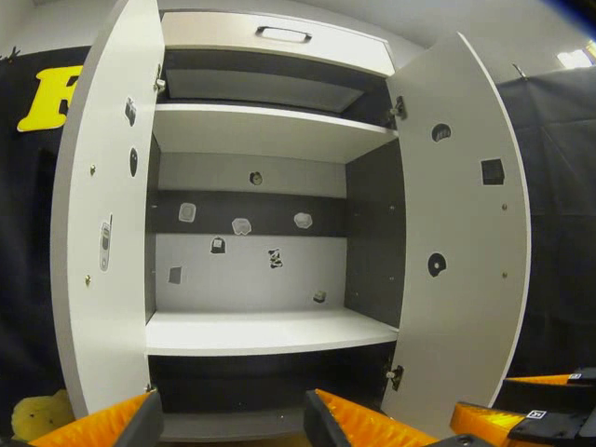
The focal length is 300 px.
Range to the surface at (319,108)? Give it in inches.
It's roughly 30.9 in from the lens.

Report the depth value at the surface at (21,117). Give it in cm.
I'd estimate 58.7 cm.

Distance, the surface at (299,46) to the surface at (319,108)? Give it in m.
Somewhere around 0.274 m.

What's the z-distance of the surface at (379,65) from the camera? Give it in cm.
About 58.1 cm.

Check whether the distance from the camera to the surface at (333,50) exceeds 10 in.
yes

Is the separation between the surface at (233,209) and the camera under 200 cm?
yes

